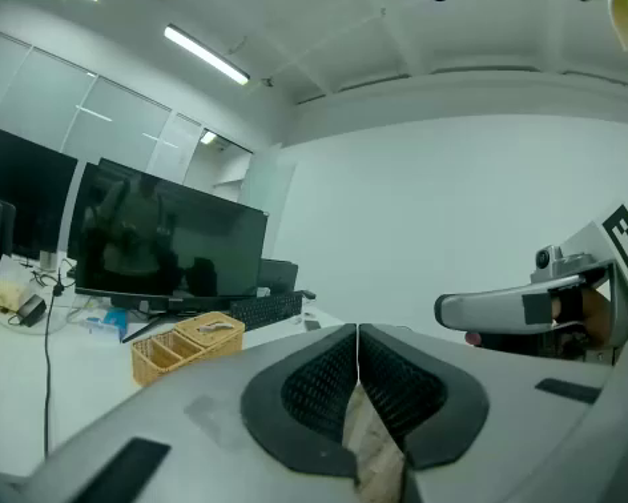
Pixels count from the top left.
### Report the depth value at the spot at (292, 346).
Estimated at 88 mm.

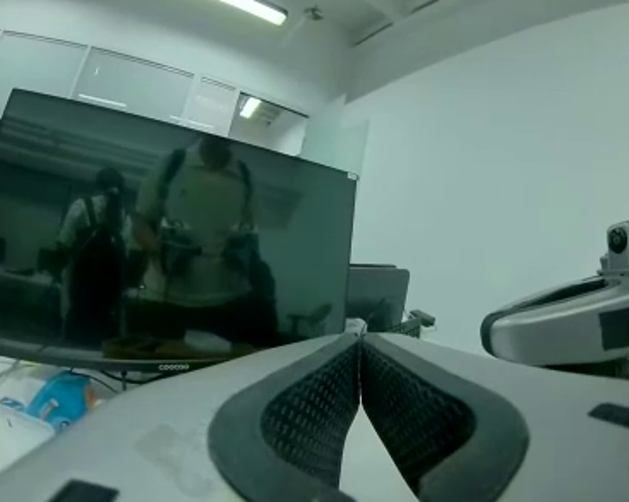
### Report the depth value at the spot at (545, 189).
Estimated at 972 mm.

